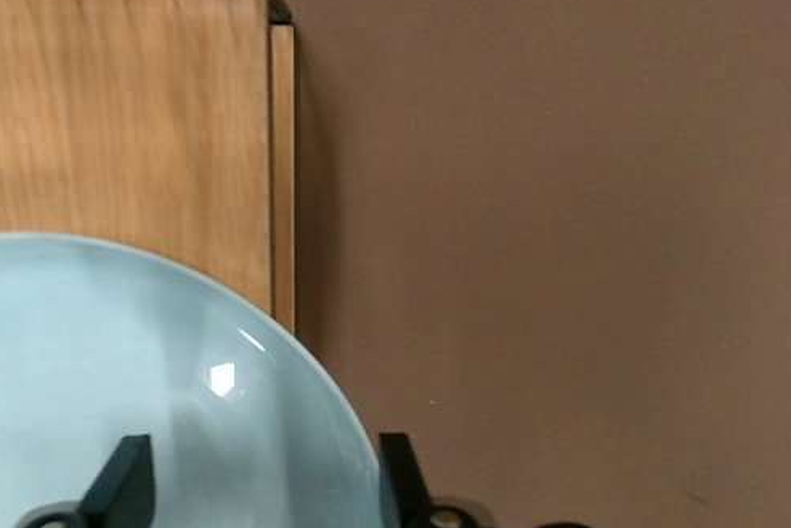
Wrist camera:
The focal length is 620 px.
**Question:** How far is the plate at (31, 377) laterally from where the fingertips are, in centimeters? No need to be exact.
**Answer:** Left: 7 cm.

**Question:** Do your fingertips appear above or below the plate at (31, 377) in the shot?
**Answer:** Below.

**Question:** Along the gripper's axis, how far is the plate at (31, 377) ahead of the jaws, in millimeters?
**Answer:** Around 18 mm.

